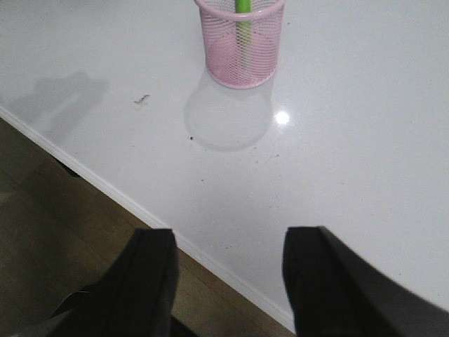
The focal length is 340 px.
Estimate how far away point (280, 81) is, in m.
0.376
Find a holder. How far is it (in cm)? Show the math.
Pixel: (240, 38)
Edges: (204, 44), (278, 44)
Size in pixels = 278 − 204 = 74 px
Real size ≈ 7.3 cm
Depth = focal length × real size / size in pixels = 340 × 7.3 / 74 = 33.5 cm
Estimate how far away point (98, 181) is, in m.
0.337
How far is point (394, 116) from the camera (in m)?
0.348
